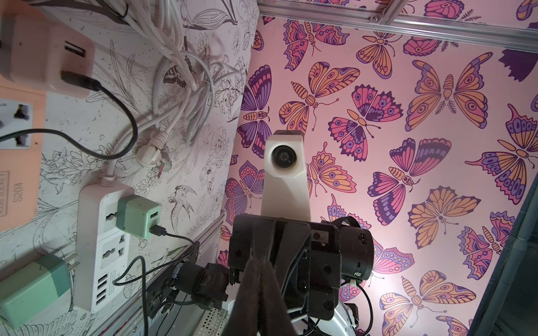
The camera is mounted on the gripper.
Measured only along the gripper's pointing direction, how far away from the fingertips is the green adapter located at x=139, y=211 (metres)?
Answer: The remaining forward travel before the fingers are even with the green adapter located at x=139, y=211 is 0.122 metres.
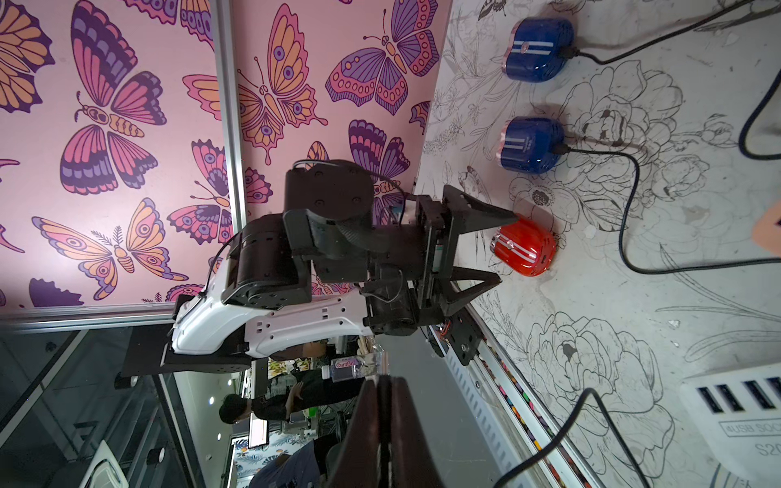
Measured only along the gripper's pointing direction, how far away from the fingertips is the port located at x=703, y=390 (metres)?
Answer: The remaining forward travel before the fingers are even with the port located at x=703, y=390 is 0.065 metres.
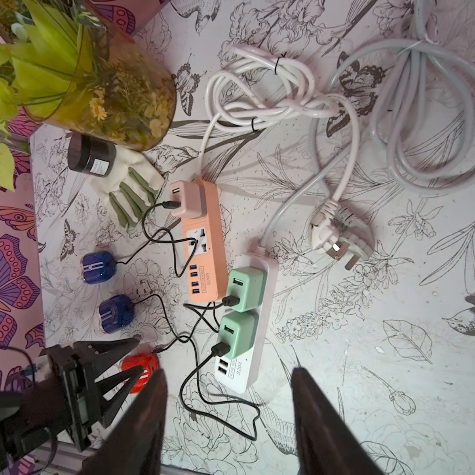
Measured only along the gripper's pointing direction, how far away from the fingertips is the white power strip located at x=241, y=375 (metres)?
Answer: The remaining forward travel before the fingers are even with the white power strip located at x=241, y=375 is 0.159 metres.
